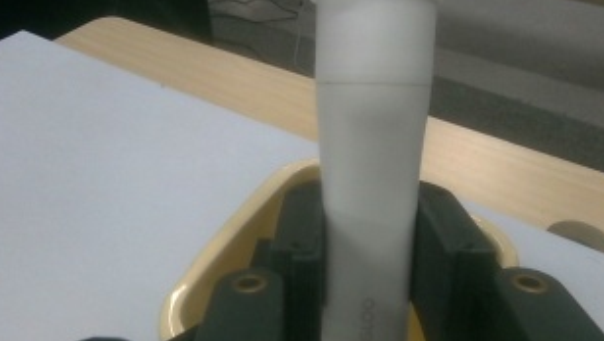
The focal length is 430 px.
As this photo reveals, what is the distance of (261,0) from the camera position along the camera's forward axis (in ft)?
6.631

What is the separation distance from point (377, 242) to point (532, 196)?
0.885 ft

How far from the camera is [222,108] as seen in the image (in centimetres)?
35.8

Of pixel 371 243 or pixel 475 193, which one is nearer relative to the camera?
pixel 371 243

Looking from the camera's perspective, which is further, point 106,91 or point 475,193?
point 106,91

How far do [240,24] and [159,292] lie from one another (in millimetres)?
1785

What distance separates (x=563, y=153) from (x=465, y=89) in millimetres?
404

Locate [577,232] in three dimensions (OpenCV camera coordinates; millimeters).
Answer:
(189, 42, 280)

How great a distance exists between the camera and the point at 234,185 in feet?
0.977

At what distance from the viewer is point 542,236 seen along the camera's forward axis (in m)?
0.256

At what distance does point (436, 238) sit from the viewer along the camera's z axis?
7.5 cm

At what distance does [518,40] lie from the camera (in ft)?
5.697

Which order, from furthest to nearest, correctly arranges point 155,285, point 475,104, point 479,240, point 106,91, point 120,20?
point 475,104 → point 120,20 → point 106,91 → point 155,285 → point 479,240

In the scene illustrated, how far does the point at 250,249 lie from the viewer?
0.450 feet

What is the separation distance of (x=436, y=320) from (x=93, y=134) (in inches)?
12.97

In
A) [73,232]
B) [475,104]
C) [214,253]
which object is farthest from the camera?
[475,104]

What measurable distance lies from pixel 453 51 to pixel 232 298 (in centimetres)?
180.1

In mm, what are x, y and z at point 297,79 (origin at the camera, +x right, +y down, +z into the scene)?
(-4, -88, 419)

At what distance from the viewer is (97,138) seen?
0.337 m

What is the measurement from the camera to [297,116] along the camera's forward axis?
0.379 metres

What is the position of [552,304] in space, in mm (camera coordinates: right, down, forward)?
(37, 20, 61)

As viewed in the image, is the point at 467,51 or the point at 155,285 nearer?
the point at 155,285

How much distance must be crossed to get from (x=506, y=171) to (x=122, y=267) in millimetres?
279
